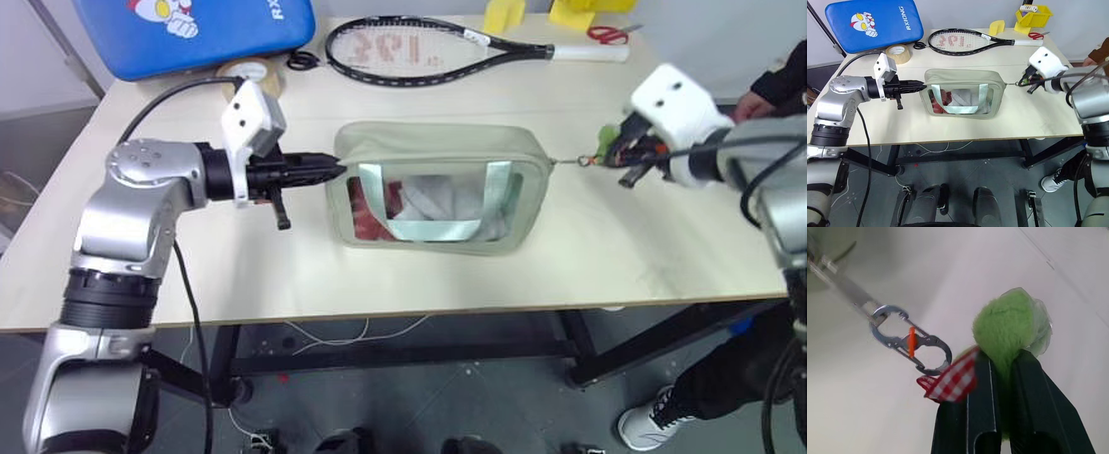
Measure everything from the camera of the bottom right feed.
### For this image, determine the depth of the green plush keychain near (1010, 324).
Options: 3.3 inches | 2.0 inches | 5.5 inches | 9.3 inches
3.3 inches

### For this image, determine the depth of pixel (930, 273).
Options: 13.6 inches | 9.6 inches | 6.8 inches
9.6 inches

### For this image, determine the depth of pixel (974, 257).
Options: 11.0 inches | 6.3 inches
11.0 inches

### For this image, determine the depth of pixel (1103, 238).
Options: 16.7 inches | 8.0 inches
16.7 inches

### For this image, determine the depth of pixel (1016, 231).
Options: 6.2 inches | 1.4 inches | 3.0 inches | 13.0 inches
13.0 inches

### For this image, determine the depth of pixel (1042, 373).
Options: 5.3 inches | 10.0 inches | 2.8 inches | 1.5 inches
2.8 inches

